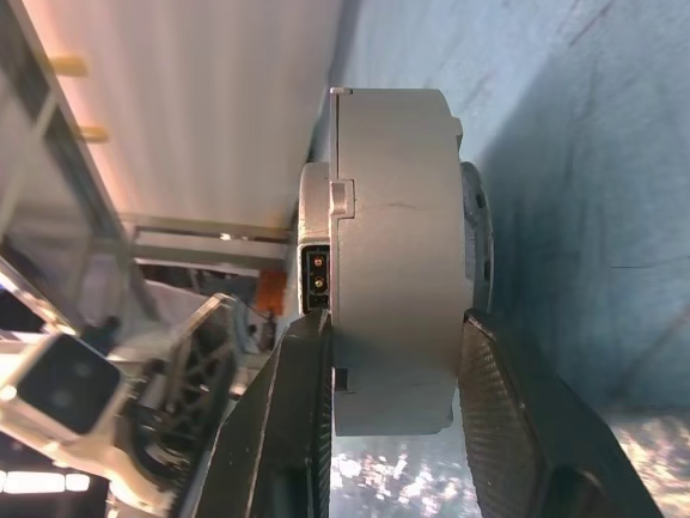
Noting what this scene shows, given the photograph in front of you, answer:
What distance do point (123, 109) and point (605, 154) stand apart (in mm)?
872

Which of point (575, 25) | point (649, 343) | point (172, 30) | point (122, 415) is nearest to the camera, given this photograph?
point (649, 343)

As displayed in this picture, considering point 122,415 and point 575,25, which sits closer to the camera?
point 575,25

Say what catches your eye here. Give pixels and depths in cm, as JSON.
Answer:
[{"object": "housing", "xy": [394, 257], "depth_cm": 9.0}]

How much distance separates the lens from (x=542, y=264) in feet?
0.416

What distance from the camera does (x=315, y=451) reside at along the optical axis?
0.062m

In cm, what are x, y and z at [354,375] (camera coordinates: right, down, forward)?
(0.2, 2.3, 9.4)

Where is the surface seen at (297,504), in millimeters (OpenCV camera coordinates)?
(-6, 32, 60)

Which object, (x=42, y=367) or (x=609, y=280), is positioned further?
(x=42, y=367)

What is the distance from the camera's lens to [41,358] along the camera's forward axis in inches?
8.23

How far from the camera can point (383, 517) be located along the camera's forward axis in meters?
0.233

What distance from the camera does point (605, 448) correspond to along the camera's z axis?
62 millimetres

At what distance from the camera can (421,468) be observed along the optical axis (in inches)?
7.54

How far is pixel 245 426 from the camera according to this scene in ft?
0.222

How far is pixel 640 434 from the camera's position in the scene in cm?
8.9

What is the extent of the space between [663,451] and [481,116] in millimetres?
129

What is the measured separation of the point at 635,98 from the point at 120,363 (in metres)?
0.225

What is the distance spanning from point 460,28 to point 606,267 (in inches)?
5.80
